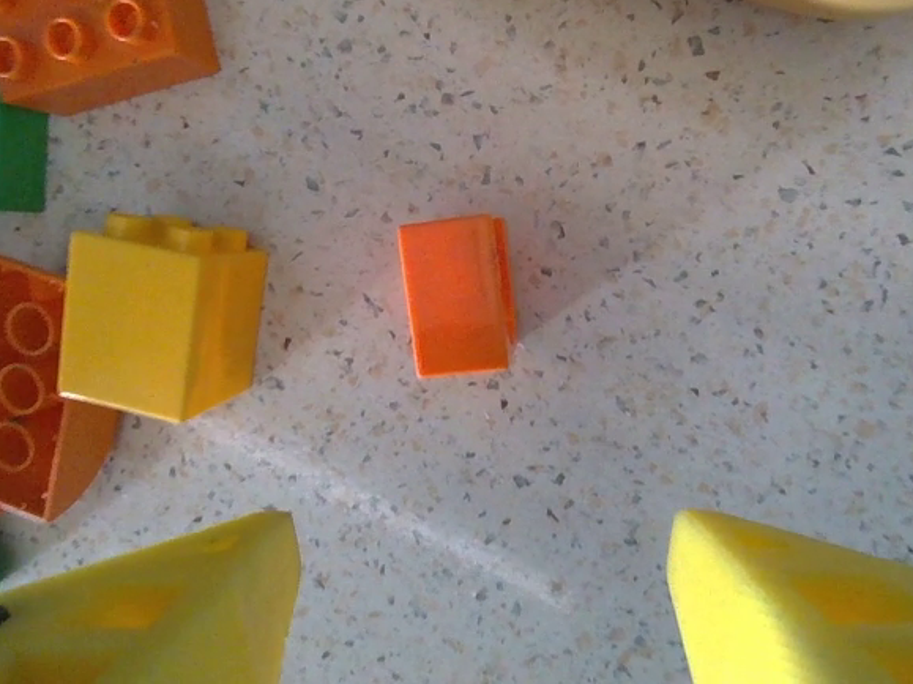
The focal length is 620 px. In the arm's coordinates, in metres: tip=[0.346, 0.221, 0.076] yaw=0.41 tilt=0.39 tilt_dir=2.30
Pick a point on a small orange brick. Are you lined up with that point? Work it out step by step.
Small orange brick: at (459, 297)
Where the gripper would land: (513, 423)
Offset right in the image ≈ -0.008 m
Offset up in the image ≈ 0.035 m
Image right, in the arm's axes = (cos(yaw), sin(yaw)) = (cos(0.41), sin(0.41)) = (0.917, 0.399)
Image up, in the arm's axes = (-sin(yaw), cos(yaw)) = (-0.399, 0.917)
Move = offset right × image right + offset up × image up = -0.008 × (0.917, 0.399) + 0.035 × (-0.399, 0.917) = (-0.021, 0.029) m
Target = tip + move = (0.346, 0.221) + (-0.021, 0.029) = (0.325, 0.250) m
Length of the move = √((-0.021)² + 0.029²) = 0.036 m
Lined up (within 0.02 m)? 0.036 ≥ 0.02, so no
